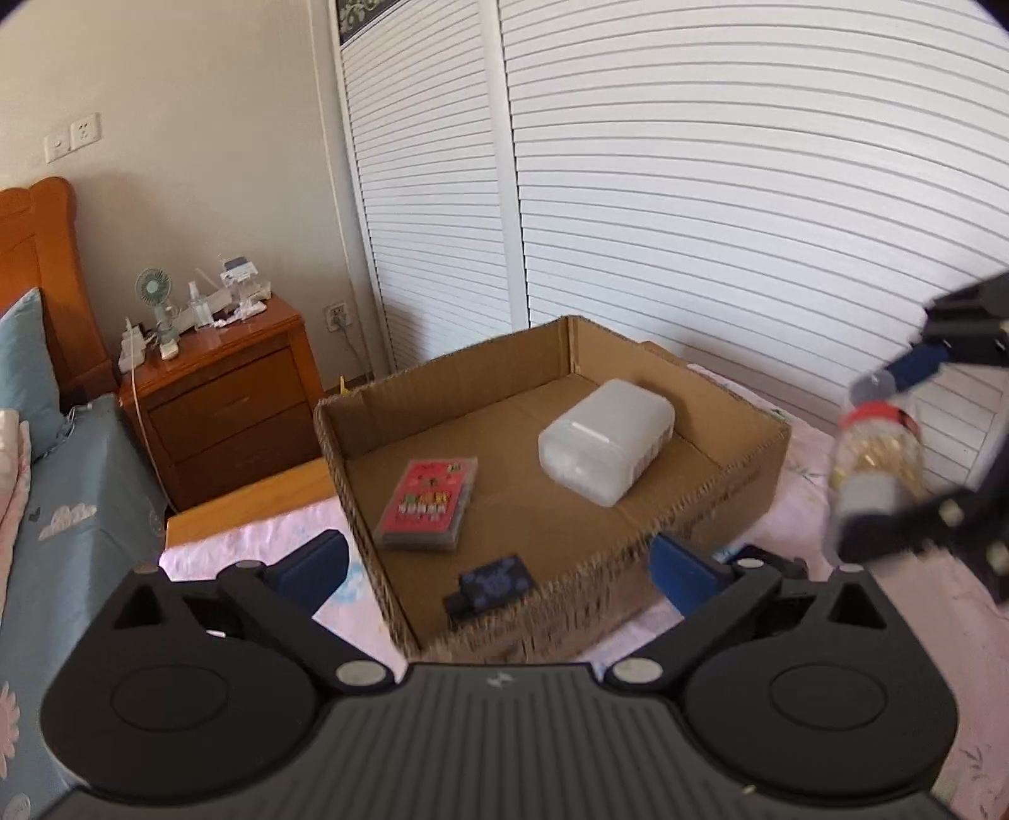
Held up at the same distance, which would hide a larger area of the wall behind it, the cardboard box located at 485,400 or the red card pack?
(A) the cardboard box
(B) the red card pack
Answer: A
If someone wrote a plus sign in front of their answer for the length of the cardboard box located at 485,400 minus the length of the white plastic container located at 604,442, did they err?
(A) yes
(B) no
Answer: B
